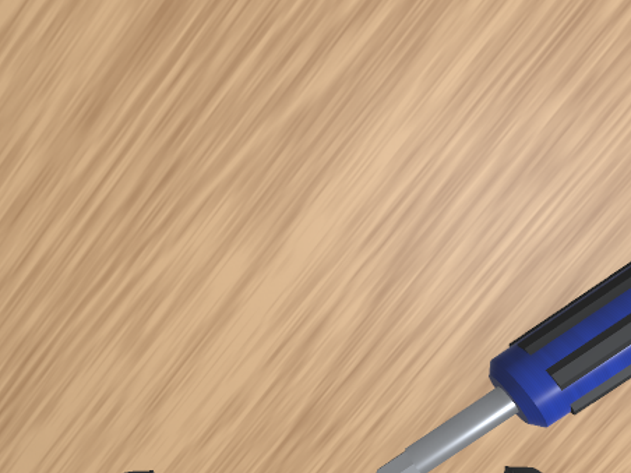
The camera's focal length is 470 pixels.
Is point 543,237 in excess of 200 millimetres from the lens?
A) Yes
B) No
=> B
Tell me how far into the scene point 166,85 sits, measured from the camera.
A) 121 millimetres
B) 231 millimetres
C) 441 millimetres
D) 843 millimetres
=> A
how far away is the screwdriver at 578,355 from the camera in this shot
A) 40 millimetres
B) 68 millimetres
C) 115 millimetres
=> C
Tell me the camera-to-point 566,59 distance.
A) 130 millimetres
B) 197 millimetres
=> A
